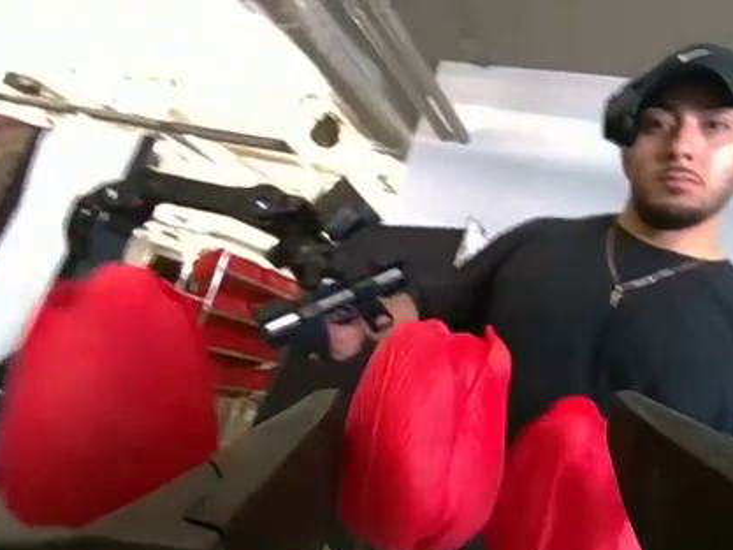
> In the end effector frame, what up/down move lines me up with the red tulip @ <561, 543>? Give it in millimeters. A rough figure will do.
down by 28 mm
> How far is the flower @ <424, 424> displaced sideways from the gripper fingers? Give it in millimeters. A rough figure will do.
left by 11 mm
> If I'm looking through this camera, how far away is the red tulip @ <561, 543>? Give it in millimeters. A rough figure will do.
118 mm
